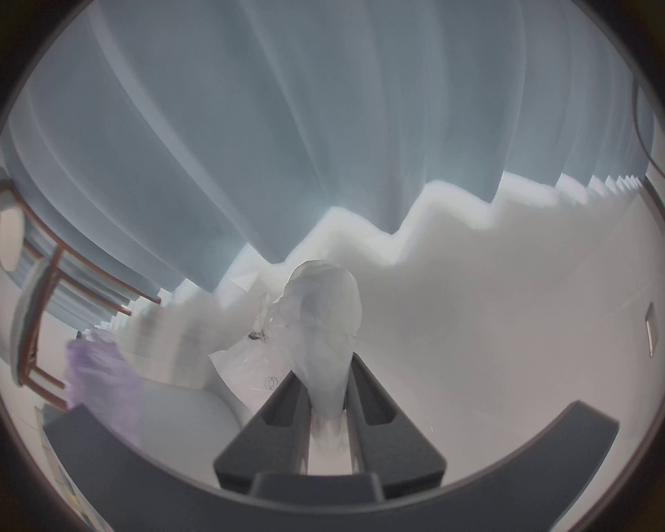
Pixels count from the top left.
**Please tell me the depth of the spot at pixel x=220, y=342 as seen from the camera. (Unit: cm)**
The spot at pixel x=220, y=342 sits about 32.3cm away.

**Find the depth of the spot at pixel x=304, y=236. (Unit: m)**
I'd say 0.322m.

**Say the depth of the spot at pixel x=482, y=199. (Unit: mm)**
Looks like 263mm.

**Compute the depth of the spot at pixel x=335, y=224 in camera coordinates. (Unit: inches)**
About 14.1in from the camera.

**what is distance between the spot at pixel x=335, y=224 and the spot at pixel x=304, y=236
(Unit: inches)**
They're about 2.9in apart.

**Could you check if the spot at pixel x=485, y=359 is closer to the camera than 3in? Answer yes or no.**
no

